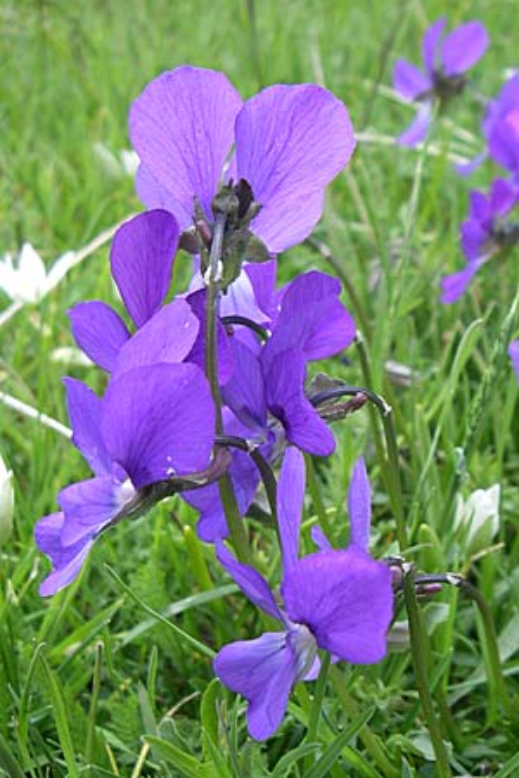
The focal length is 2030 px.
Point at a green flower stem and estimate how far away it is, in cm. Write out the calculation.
Location: (215, 388)
Opposite edges: (218, 215), (243, 561)
Span in pixels = sqrt((243 - 218)**2 + (561 - 215)**2) = 347 px
True span ~ 4.3 cm
Distance = focal length * true span / span in pixels = 2030 * 4.3 / 347 = 25.2 cm
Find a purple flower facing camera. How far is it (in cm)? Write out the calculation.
Location: (308, 604)
Opposite edges: (256, 739), (364, 465)
Span in pixels = sqrt((364 - 256)**2 + (739 - 465)**2) = 295 px
True span ~ 3.3 cm
Distance = focal length * true span / span in pixels = 2030 * 3.3 / 295 = 22.7 cm
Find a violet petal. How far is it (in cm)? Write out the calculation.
Location: (291, 158)
Opposite edges: (275, 253), (301, 85)
Span in pixels = sqrt((301 - 275)**2 + (253 - 85)**2) = 170 px
True span ~ 2.0 cm
Distance = focal length * true span / span in pixels = 2030 * 2.0 / 170 = 23.9 cm
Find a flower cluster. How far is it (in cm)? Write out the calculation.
Location: (227, 369)
Opposite edges: (196, 68), (258, 737)
Span in pixels = sqrt((258 - 196)**2 + (737 - 68)**2) = 672 px
True span ~ 8.0 cm
Distance = focal length * true span / span in pixels = 2030 * 8.0 / 672 = 24.2 cm
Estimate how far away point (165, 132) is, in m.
0.24
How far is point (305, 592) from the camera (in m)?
0.23
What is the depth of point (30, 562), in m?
0.33
